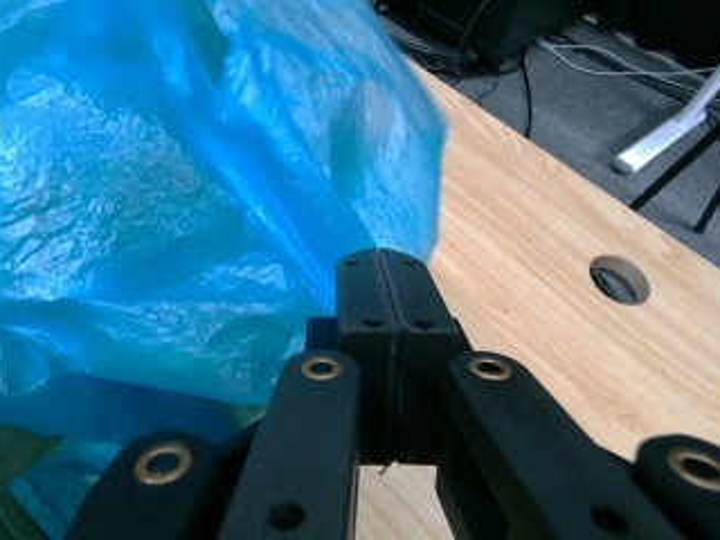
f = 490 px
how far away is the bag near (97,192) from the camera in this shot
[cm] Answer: approx. 11.1 centimeters
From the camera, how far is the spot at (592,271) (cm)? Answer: approx. 41.6 centimeters
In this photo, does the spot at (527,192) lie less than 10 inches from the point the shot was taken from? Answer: no
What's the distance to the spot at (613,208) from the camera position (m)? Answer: approx. 0.466 meters
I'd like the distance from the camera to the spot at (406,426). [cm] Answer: approx. 8.1 centimeters
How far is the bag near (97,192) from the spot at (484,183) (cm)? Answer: approx. 39.5 centimeters
